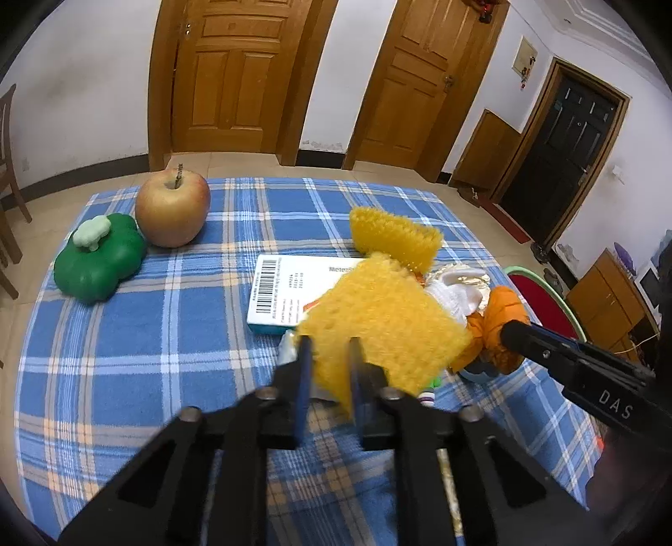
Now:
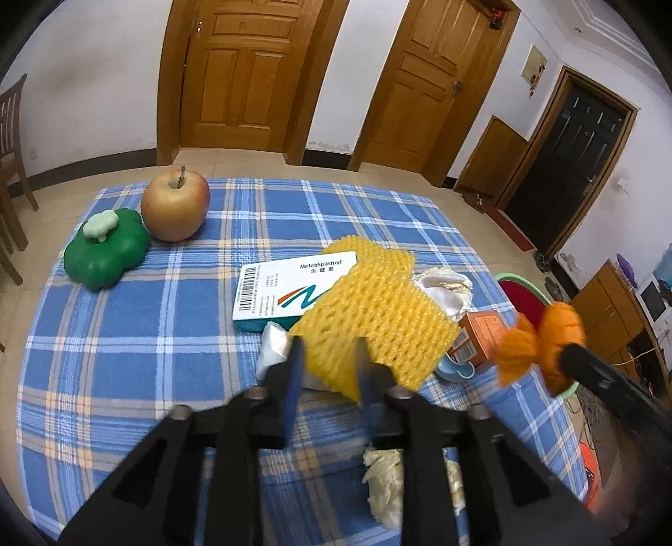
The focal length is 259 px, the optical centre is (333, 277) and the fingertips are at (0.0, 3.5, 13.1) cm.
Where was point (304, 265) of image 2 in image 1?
[334, 268]
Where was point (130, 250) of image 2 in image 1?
[125, 258]
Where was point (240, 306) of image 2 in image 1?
[258, 308]
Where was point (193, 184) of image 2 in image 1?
[192, 183]
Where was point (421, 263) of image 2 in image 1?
[435, 259]
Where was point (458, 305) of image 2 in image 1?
[478, 301]
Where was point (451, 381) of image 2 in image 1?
[475, 381]
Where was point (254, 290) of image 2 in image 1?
[274, 290]
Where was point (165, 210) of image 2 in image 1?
[162, 213]
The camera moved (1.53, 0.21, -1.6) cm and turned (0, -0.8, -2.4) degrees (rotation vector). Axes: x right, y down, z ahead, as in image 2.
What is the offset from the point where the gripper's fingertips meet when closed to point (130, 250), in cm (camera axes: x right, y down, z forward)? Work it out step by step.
Match in image 1: (125, 258)
Lens distortion: too large to triangulate
Estimated depth ≈ 17.1 cm
Right of the camera ≈ -17.4 cm
Down from the camera ≈ -2.3 cm
From the fingertips = (right, down, depth) - fingertips = (-17.4, -2.3, 17.1) - (0.0, 3.5, 13.1) = (-17.4, -5.8, 4.0) cm
Would closing now pinch that exact spot? no
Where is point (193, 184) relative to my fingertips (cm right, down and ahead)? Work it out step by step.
Match in image 1: (192, 183)
Lens distortion: too large to triangulate
Estimated depth ≈ 19.5 cm
Right of the camera ≈ -12.4 cm
Down from the camera ≈ -8.3 cm
From the fingertips = (right, down, depth) - fingertips = (-12.4, -8.3, 19.5) - (0.0, 3.5, 13.1) = (-12.4, -11.8, 6.4) cm
Would closing now pinch that exact spot? no
